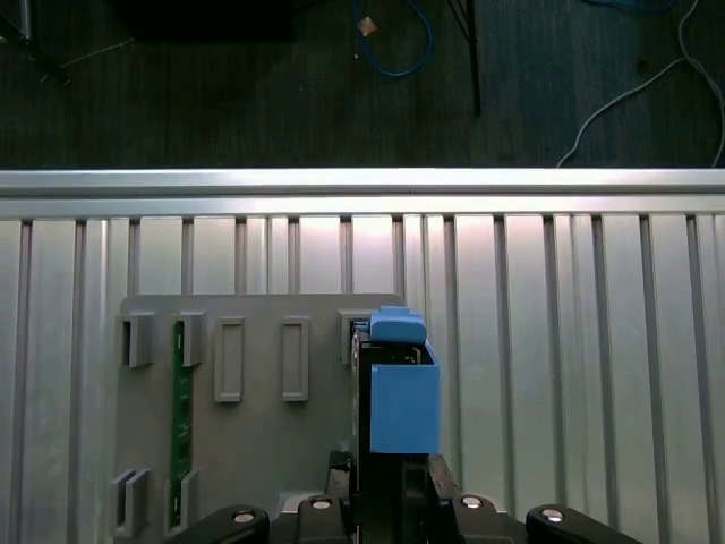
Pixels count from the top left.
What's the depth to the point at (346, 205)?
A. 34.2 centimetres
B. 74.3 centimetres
A.
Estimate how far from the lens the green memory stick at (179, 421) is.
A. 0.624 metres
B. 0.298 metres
B.
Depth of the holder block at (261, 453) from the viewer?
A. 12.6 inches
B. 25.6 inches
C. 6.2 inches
A.
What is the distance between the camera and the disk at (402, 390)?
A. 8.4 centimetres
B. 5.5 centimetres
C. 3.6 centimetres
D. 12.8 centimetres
D.
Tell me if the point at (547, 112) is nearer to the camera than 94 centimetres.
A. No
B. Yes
A.
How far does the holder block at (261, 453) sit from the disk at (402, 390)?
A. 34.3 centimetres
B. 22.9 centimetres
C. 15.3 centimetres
B.
